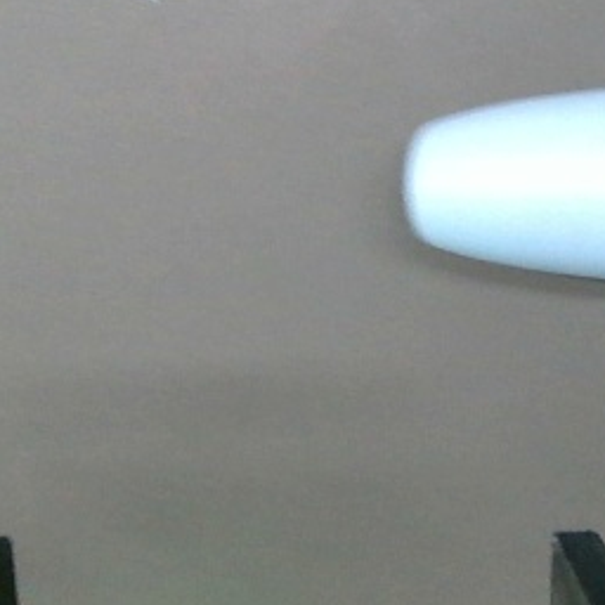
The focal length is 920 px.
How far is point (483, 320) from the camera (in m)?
0.429
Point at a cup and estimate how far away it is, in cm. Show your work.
Position in the image: (582, 183)
Edges: (554, 95), (554, 270)
Span in pixels = 270 - 95 = 175 px
True span ≈ 6.7 cm
Depth = focal length × true span / span in pixels = 920 × 6.7 / 175 = 35.2 cm
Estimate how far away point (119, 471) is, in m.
0.525
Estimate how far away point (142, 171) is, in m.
0.482
